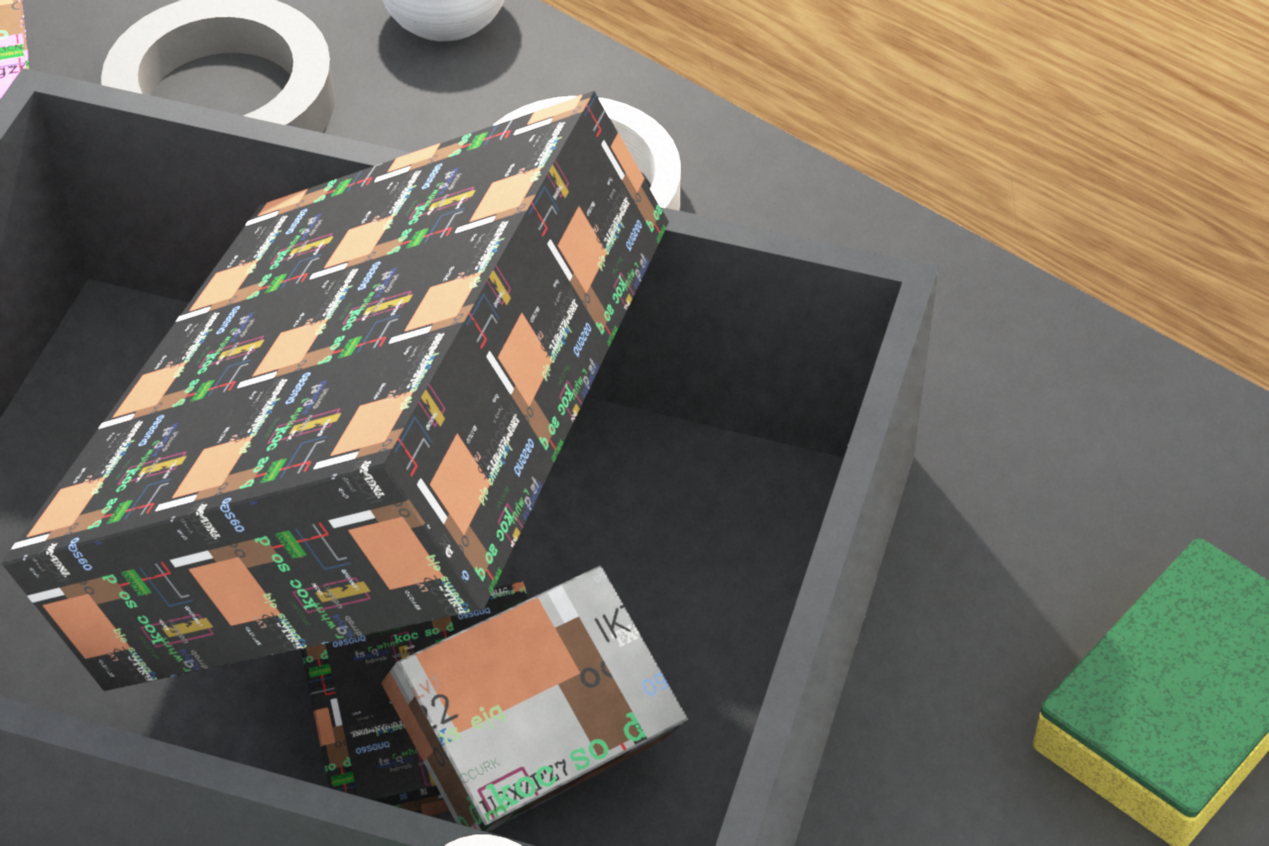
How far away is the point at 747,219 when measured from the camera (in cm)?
109.2

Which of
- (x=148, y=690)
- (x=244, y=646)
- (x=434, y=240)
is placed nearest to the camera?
(x=244, y=646)

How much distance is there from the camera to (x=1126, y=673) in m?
0.892

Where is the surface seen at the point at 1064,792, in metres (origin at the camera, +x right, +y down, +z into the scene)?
(0.166, 0.143, 0.895)

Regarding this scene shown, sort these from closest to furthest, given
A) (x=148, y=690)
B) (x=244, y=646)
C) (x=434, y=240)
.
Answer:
(x=244, y=646)
(x=434, y=240)
(x=148, y=690)

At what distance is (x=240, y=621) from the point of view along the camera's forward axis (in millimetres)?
781

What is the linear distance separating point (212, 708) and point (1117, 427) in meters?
0.405

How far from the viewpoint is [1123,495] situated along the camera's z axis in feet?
3.232

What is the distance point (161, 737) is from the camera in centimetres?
91.2

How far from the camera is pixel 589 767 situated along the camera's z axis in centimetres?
84.9

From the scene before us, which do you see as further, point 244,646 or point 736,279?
point 736,279

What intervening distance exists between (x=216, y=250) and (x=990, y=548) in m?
0.362

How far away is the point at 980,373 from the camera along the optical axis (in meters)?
1.029

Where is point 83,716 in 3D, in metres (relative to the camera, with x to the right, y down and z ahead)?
(-0.219, 0.117, 0.918)

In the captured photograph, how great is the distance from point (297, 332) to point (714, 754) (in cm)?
23.4

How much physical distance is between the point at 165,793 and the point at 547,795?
14.7 centimetres

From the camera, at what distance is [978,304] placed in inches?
41.56

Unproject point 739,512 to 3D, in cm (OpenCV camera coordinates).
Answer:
(4.4, 3.8, 97.8)

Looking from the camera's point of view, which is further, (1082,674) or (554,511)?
(554,511)

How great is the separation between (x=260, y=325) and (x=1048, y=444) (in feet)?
1.159

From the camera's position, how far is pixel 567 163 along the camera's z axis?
33.63 inches

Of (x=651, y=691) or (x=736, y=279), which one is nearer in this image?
(x=651, y=691)

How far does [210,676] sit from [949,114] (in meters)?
0.800
